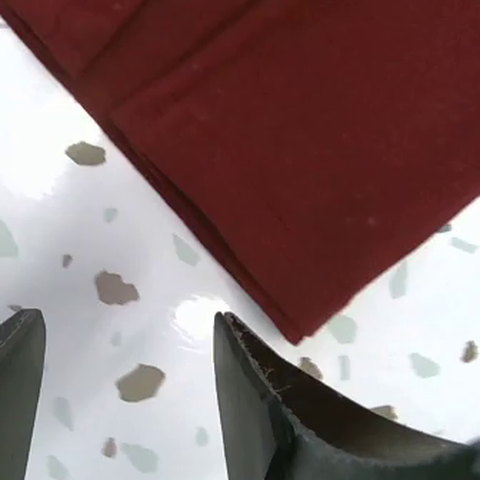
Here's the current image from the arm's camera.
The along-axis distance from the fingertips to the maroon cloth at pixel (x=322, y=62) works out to nine centimetres.
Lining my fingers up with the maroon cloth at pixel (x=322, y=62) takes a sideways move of six centimetres to the right.
